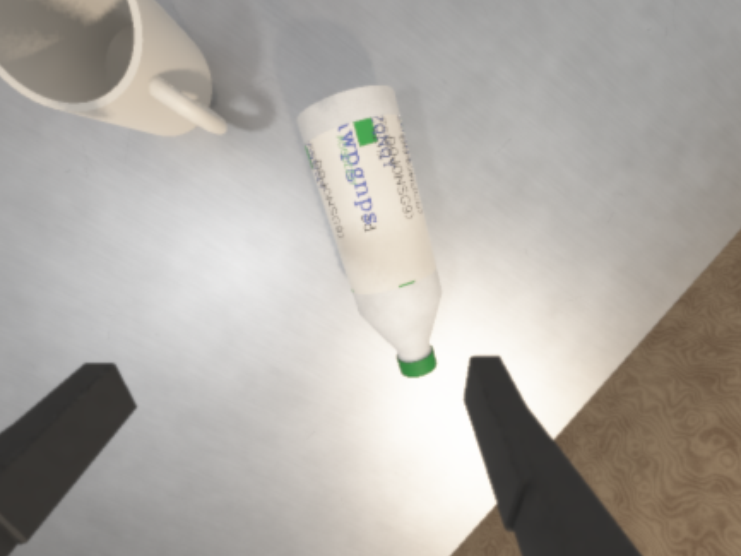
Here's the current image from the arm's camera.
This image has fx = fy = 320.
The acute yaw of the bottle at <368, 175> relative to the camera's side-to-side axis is 74 degrees.
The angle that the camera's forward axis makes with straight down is 13 degrees.
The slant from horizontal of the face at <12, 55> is 88 degrees.
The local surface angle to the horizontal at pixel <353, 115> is 4 degrees.
